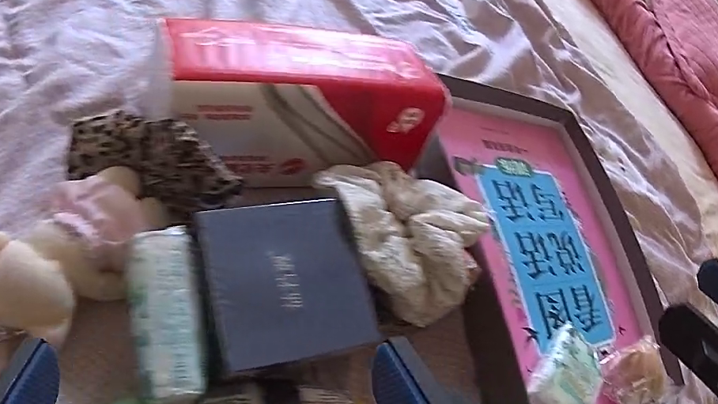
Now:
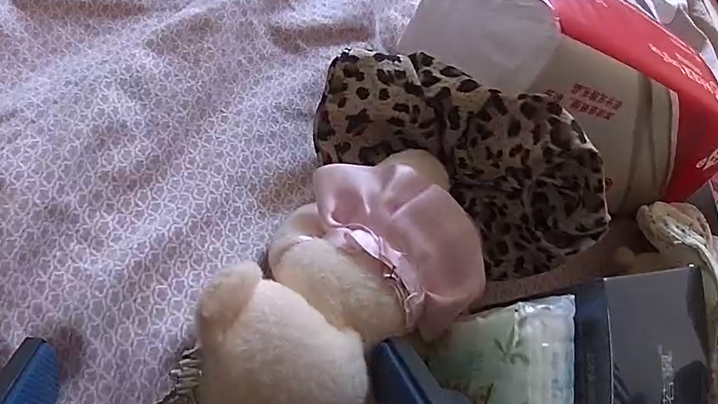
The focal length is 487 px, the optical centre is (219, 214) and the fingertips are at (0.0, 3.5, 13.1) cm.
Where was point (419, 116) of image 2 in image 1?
[115, 147]
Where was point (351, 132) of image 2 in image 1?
[86, 164]
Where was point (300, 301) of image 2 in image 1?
[26, 248]
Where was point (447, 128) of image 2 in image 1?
[133, 150]
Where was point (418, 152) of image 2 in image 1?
[117, 167]
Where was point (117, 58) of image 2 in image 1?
out of view
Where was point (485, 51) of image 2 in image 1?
[159, 97]
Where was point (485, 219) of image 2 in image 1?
[170, 198]
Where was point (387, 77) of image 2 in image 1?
[96, 129]
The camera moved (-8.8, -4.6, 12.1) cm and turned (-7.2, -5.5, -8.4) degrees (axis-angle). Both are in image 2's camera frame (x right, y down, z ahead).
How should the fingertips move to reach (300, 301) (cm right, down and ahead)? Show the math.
Same point in image 1: (26, 248)
Lens distortion: too large to triangulate
Estimated depth ≈ 10.6 cm
Right of the camera = (x - centre x) · depth / focal length = (300 - 219) · 10.6 / 487 = 1.8 cm
Down from the camera = (y - centre y) · depth / focal length = (301 - 214) · 10.6 / 487 = 1.9 cm
Offset = (right, down, depth) - fingertips = (1.8, 1.9, 10.6) - (0.0, 3.5, 13.1) = (1.8, -1.6, -2.5) cm
Between the fingers? no
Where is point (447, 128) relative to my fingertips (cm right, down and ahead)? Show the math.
Same point in image 1: (133, 150)
Lens distortion: too large to triangulate
Estimated depth ≈ 13.7 cm
Right of the camera ≈ 7.1 cm
Down from the camera ≈ -2.7 cm
Offset = (right, down, depth) - fingertips = (7.1, -2.7, 13.7) - (0.0, 3.5, 13.1) = (7.1, -6.2, 0.6) cm
Between the fingers? no
